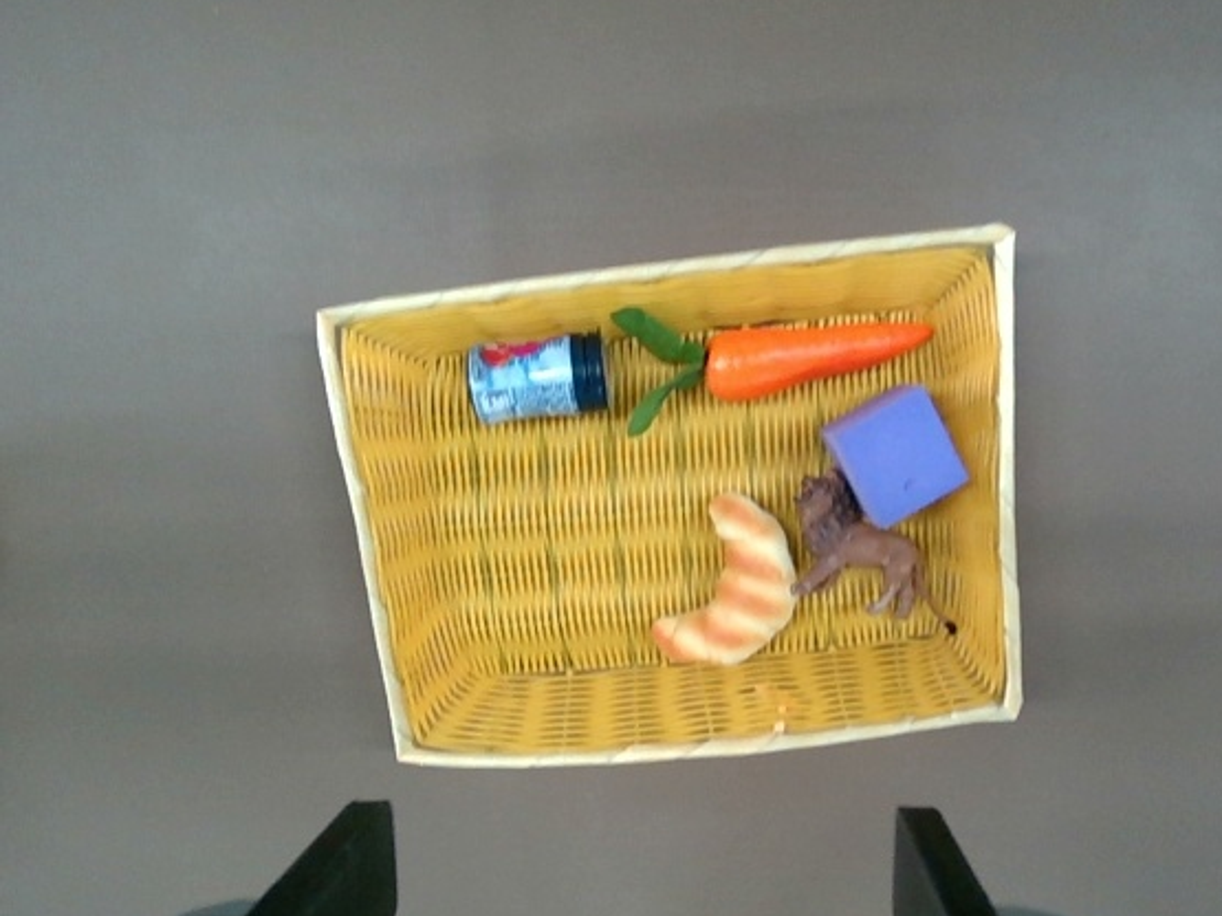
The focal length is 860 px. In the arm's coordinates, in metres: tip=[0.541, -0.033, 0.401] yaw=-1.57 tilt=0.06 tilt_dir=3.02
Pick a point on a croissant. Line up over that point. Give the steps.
Croissant: at (751, 606)
Going straight down, the gripper lands at: (691, 500)
Error right in the picture ≈ 0.037 m
Error up in the picture ≈ -0.061 m
Picture right, in the arm's axes = (cos(yaw), sin(yaw)) = (cos(-1.57), sin(-1.57)) = (0.001, -1.000)
Picture up, in the arm's axes = (-sin(yaw), cos(yaw)) = (1.000, 0.001)
Move = error right × picture right + error up × picture up = 0.037 × (0.001, -1.000) + (-0.061) × (1.000, 0.001) = (-0.061, -0.037) m
Target = tip + move = (0.541, -0.033) + (-0.061, -0.037) = (0.480, -0.070) m
Length of the move = √((-0.061)² + (-0.037)²) = 0.071 m
Lined up already (within 0.02 m)? 0.071 ≥ 0.02, so no
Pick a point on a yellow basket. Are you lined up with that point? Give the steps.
Yellow basket: at (525, 544)
Going straight down, the gripper lands at: (691, 500)
Error right in the picture ≈ -0.109 m
Error up in the picture ≈ -0.028 m
Picture right, in the arm's axes = (cos(yaw), sin(yaw)) = (cos(-1.57), sin(-1.57)) = (0.001, -1.000)
Picture up, in the arm's axes = (-sin(yaw), cos(yaw)) = (1.000, 0.001)
Move = error right × picture right + error up × picture up = -0.109 × (0.001, -1.000) + (-0.028) × (1.000, 0.001) = (-0.028, 0.109) m
Target = tip + move = (0.541, -0.033) + (-0.028, 0.109) = (0.513, 0.076) m
Length of the move = √((-0.028)² + 0.109²) = 0.113 m
Lined up (within 0.02 m)? 0.113 ≥ 0.02, so no
